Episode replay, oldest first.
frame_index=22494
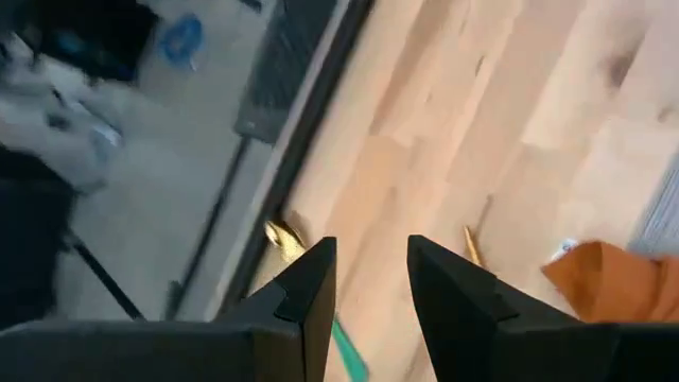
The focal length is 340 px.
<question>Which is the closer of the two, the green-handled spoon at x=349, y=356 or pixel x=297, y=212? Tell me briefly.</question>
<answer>Should be the green-handled spoon at x=349, y=356.</answer>
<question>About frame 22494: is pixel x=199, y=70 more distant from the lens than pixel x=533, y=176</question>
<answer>yes</answer>
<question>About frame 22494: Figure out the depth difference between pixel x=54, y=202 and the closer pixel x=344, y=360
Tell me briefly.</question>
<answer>Pixel x=54, y=202 is farther by 1.788 m.</answer>
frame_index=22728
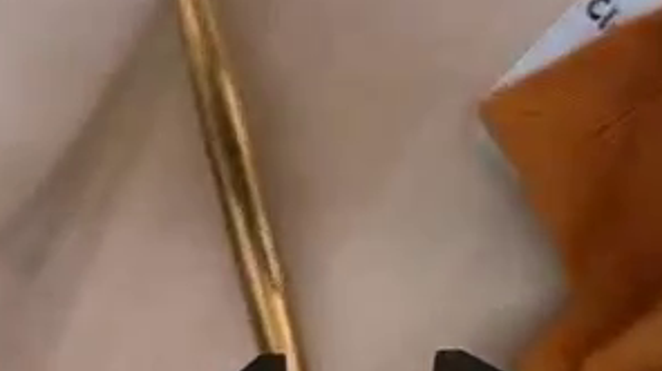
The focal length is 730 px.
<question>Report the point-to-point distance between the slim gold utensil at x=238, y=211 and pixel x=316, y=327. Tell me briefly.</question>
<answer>It's about 0.027 m.</answer>
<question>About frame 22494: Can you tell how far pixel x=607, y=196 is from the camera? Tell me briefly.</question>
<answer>About 0.230 m.</answer>
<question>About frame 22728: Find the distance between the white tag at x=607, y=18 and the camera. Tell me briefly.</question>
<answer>Roughly 0.116 m.</answer>
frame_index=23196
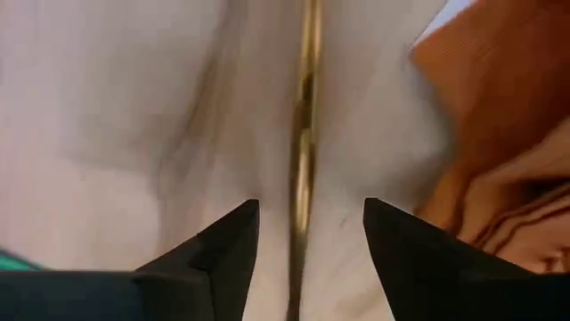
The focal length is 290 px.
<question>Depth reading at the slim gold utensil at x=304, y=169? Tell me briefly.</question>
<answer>0.100 m or so.</answer>
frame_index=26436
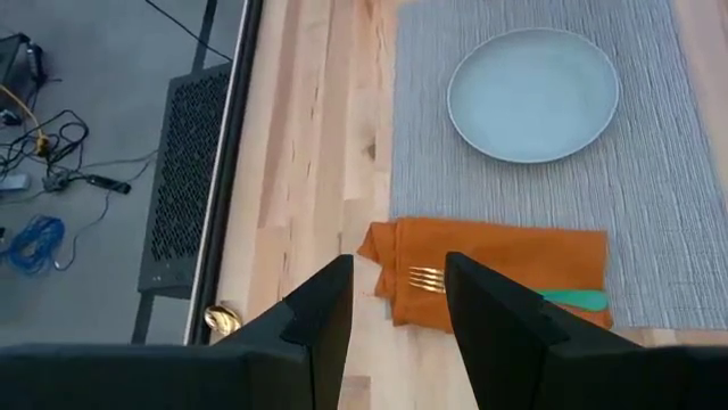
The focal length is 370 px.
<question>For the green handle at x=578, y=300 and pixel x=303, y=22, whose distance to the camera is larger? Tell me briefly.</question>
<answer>I think pixel x=303, y=22.</answer>
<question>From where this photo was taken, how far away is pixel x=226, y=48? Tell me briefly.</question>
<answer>Maybe 1.899 m.</answer>
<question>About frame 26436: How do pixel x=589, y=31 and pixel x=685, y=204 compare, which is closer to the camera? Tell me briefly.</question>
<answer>Pixel x=685, y=204 is the nearer one.</answer>
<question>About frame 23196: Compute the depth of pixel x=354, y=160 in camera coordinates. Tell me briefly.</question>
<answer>It's about 0.100 m away.</answer>
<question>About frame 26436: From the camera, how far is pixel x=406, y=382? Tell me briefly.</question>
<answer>0.413 m or so.</answer>
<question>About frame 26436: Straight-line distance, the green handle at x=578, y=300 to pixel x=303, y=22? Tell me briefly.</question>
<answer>It comes to 0.604 m.</answer>
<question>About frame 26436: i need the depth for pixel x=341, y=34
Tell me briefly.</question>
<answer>Maybe 0.614 m.</answer>
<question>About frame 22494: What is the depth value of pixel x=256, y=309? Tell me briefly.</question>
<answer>Looks like 0.061 m.</answer>
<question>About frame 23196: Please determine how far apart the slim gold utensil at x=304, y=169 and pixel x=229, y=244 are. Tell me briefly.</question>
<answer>roughly 0.041 m</answer>
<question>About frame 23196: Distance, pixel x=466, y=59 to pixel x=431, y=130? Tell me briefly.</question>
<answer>0.025 m or so.</answer>
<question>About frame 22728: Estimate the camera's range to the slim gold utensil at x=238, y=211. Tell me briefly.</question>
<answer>About 0.121 m from the camera.</answer>
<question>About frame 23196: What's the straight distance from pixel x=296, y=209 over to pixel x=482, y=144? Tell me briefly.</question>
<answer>The distance is about 0.065 m.</answer>
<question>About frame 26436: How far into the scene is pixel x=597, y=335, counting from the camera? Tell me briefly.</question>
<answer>That's 0.060 m.</answer>
